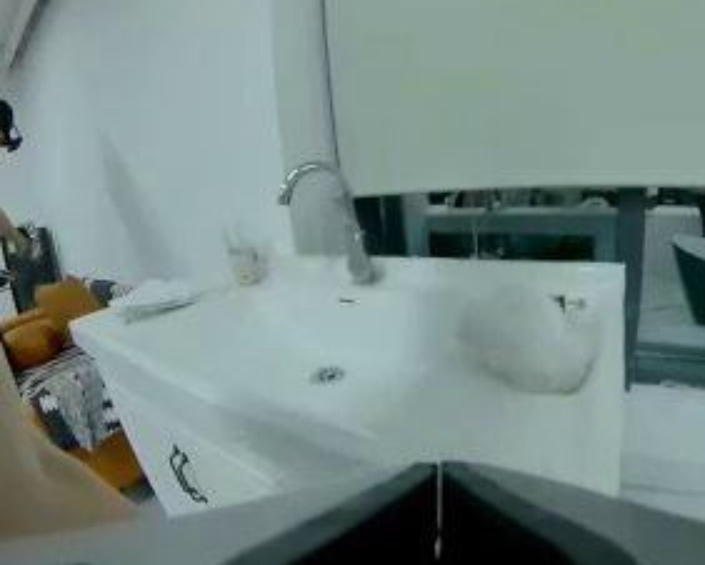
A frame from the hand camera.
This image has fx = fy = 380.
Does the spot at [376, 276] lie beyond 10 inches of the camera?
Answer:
Yes
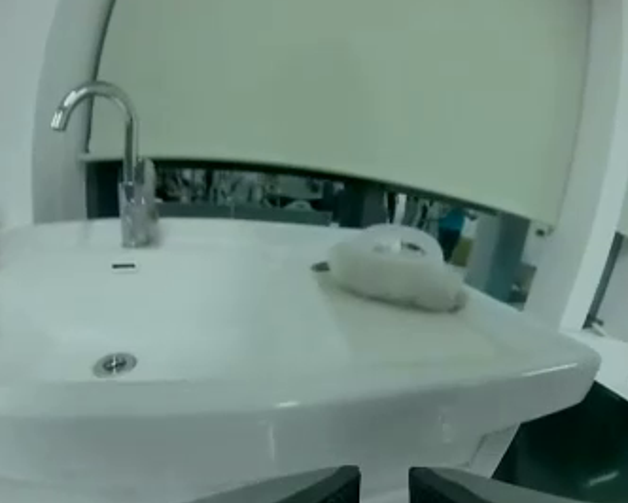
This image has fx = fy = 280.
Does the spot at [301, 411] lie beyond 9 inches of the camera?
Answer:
No
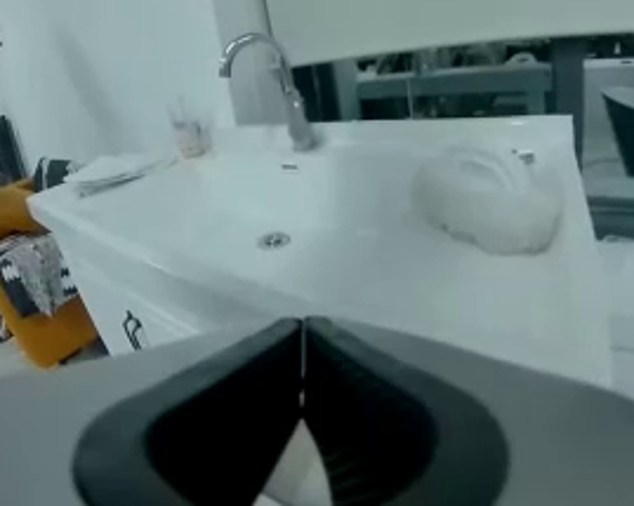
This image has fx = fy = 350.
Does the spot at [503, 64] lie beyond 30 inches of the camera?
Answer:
Yes
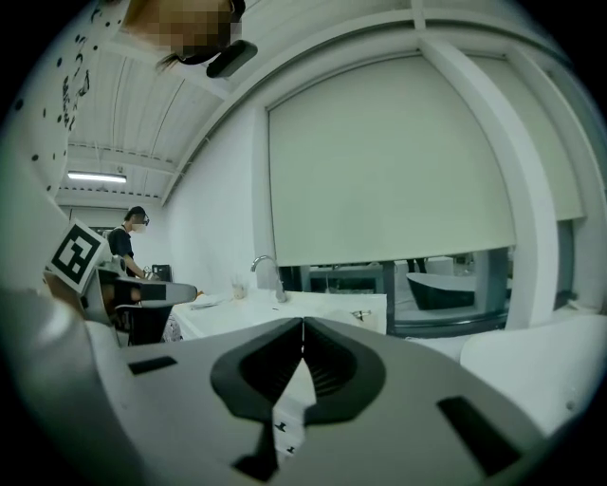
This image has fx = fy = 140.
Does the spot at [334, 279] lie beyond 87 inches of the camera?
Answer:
No
